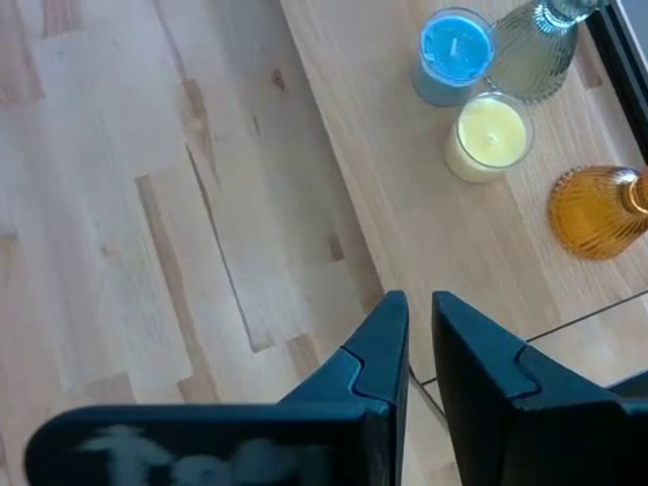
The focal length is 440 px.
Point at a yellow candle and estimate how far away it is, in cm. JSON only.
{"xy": [492, 132], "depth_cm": 28.0}
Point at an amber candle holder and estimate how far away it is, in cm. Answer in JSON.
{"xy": [609, 200], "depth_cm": 28.1}
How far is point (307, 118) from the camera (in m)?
0.35
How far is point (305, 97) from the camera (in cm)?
35.4
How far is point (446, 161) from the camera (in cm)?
30.8
